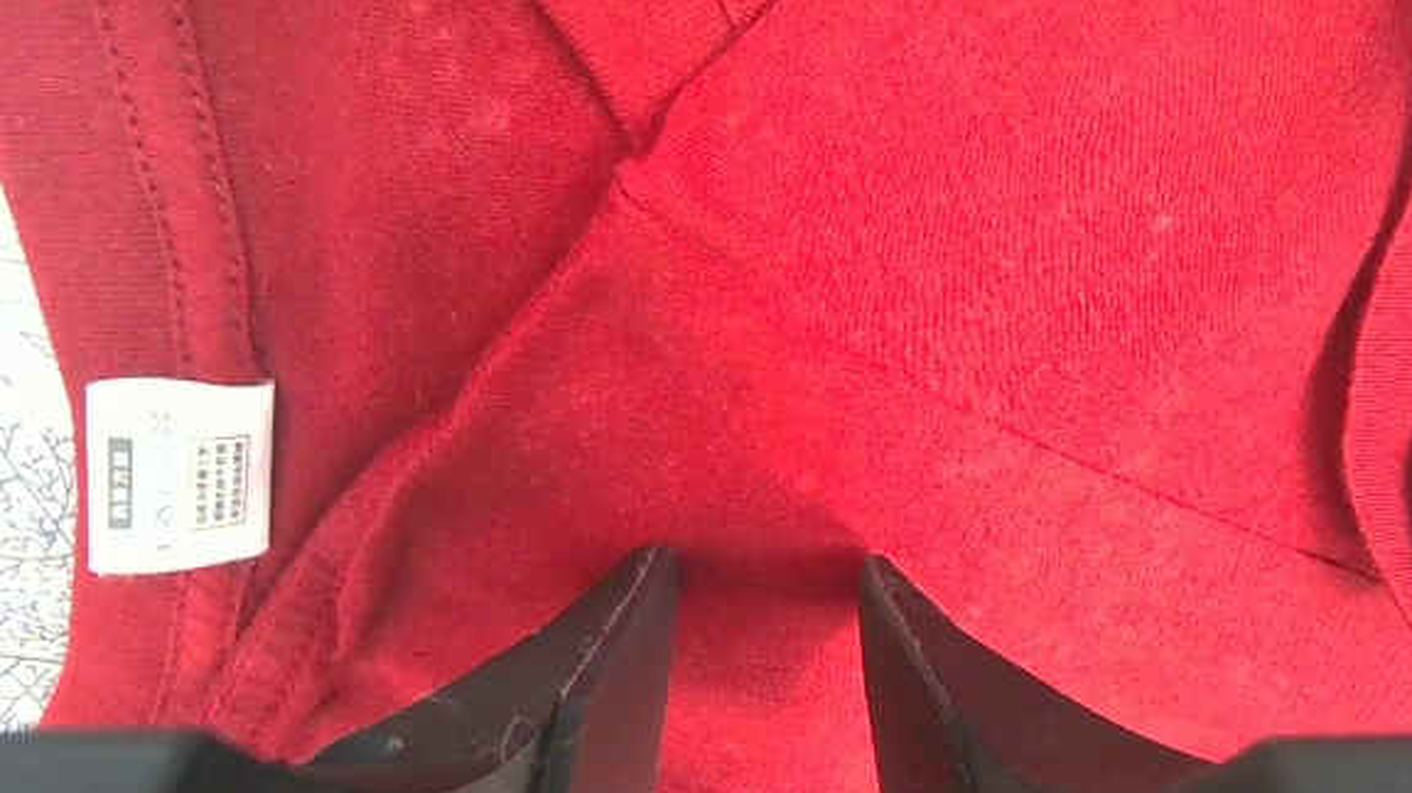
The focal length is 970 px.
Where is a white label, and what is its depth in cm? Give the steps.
Pixel: (178, 448)
Endpoints: (180, 381), (180, 570)
Size in the image = 570 - 381 = 189 px
Real size ≈ 2.5 cm
Distance = focal length * real size / size in the image = 970 * 2.5 / 189 = 12.8 cm
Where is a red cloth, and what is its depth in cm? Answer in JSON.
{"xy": [1062, 234], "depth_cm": 13.5}
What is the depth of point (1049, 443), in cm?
14.9
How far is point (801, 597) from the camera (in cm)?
15.4
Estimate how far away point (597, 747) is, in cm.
9.3
